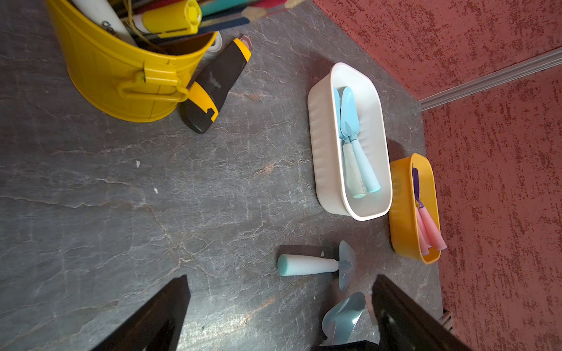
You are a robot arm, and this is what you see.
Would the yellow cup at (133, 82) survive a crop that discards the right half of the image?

yes

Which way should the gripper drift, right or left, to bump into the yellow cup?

left

